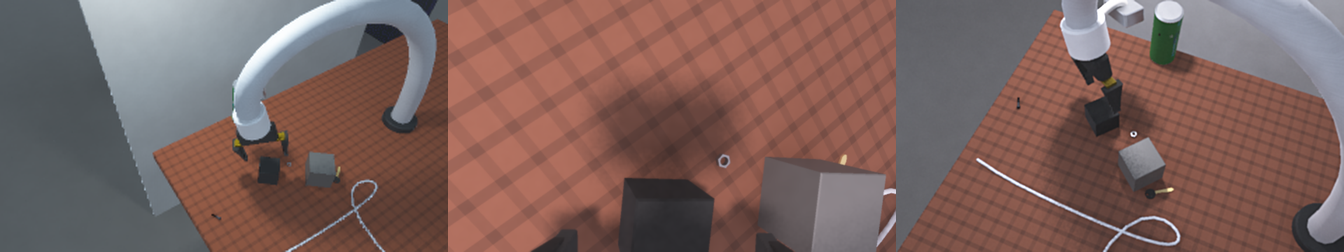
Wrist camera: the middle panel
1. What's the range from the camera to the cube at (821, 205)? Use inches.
7.0 inches
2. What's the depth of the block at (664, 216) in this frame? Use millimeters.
157 millimeters
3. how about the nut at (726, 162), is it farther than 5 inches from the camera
yes
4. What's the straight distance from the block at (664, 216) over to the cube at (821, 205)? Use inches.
4.0 inches
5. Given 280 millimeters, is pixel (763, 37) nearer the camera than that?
yes
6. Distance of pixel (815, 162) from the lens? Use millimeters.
227 millimeters
